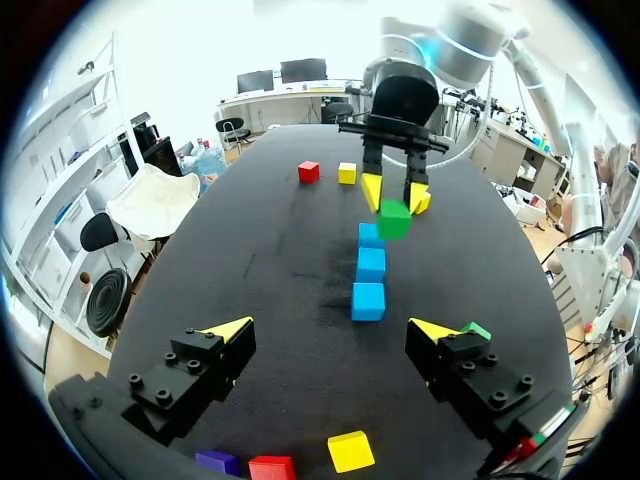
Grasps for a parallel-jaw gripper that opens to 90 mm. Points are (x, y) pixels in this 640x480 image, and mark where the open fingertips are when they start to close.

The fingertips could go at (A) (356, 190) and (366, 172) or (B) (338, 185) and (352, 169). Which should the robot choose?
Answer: B

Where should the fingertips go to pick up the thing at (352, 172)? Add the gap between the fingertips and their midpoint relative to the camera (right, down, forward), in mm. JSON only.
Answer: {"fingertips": [[334, 176], [360, 178]], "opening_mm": 51, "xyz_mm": [34, -130, 392]}

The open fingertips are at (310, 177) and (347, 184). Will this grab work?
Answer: No

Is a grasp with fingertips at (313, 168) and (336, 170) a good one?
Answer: No

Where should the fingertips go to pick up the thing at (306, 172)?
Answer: [[292, 173], [327, 179]]

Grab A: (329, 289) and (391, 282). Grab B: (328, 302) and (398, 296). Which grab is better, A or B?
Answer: B

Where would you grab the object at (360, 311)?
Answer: [[340, 306], [389, 306]]

